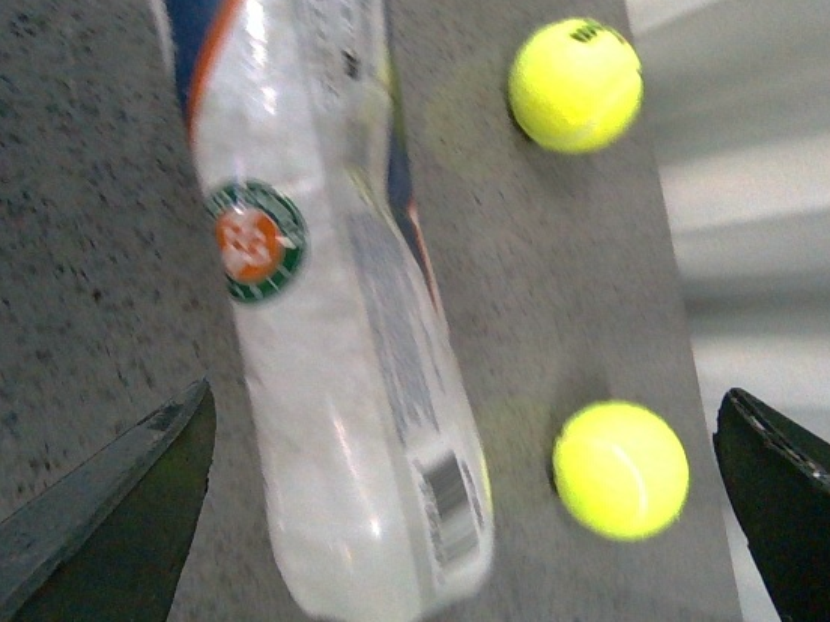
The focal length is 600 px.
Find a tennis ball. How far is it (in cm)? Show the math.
Position in the image: (576, 72)
Edges: (508, 85), (642, 85)
Apparent span = 642 - 508 = 134 px
Physical span: about 6.6 cm
Distance from the camera = focal length * physical span / apparent span = 600 * 6.6 / 134 = 29.6 cm
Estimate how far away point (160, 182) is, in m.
0.187
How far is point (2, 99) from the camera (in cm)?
16.0
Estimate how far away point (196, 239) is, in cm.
19.4
